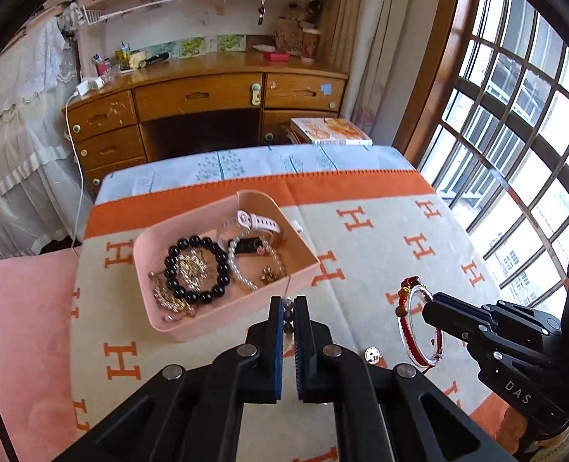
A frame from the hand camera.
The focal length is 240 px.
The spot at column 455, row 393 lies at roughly 186 mm from the camera.
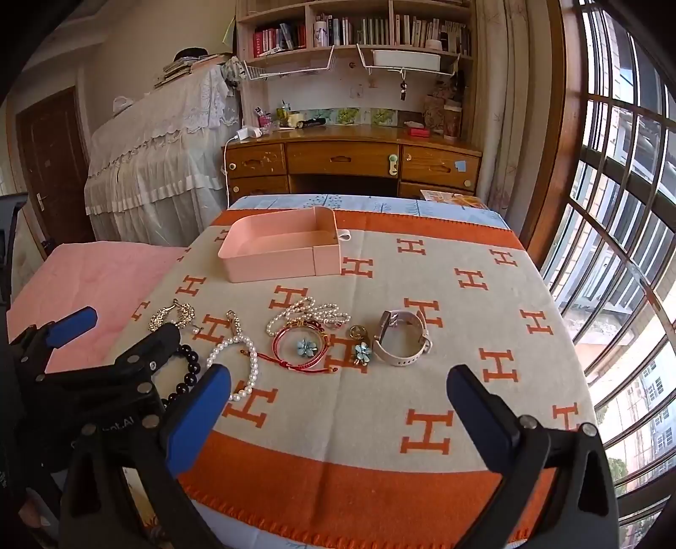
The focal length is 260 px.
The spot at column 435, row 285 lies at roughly 344 mm from the camera.
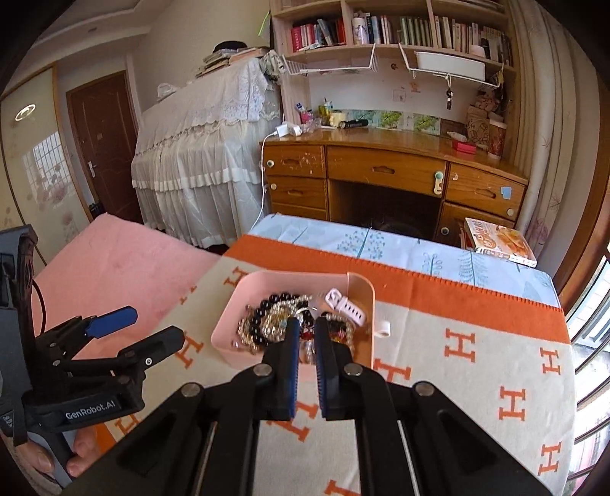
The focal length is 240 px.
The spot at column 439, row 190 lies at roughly 745 mm from the camera.
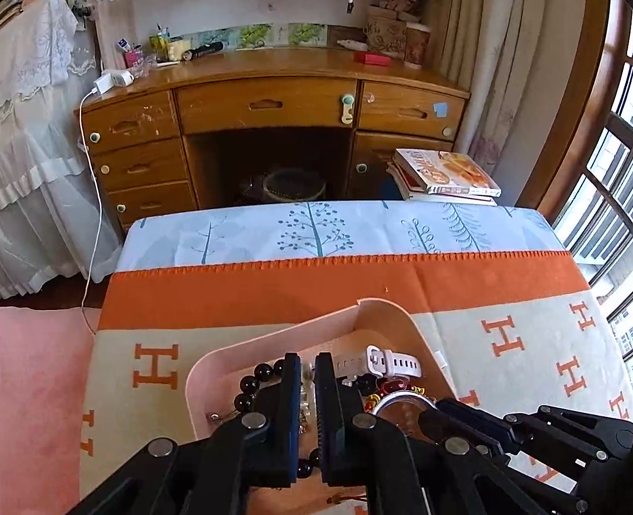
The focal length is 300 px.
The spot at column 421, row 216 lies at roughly 381 mm from the camera.
